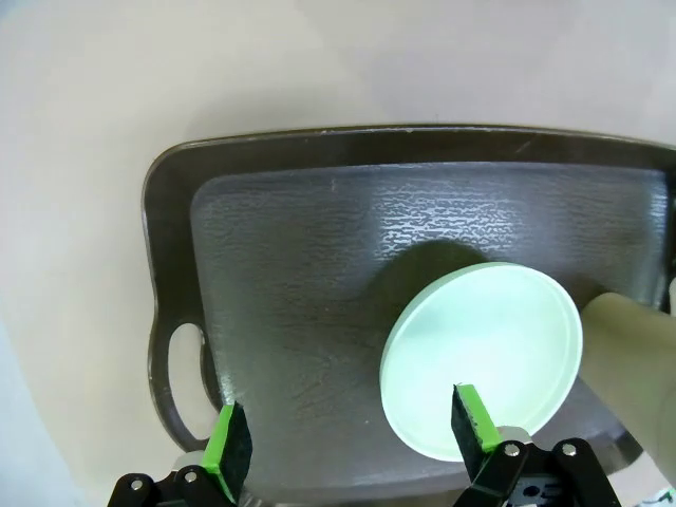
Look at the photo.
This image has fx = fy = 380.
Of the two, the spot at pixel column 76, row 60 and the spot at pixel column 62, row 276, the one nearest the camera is the spot at pixel column 76, row 60.
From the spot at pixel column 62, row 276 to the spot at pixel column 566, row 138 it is 32.3 cm.
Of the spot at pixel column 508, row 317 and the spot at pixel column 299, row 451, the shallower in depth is the spot at pixel column 508, row 317.
